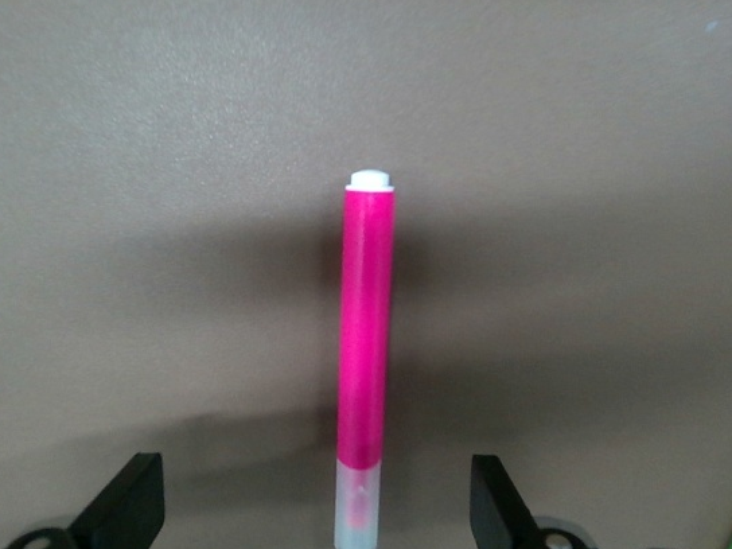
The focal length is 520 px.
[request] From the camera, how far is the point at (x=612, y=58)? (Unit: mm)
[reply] 170 mm from the camera.
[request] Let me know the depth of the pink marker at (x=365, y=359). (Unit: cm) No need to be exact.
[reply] It's about 16 cm away.
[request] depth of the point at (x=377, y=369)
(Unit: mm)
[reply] I'd estimate 162 mm.
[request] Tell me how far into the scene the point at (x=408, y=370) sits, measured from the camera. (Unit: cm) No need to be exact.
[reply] Maybe 18 cm.
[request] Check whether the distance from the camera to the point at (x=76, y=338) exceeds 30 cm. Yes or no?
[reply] No
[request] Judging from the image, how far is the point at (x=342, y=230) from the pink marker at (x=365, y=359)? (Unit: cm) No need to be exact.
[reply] roughly 4 cm
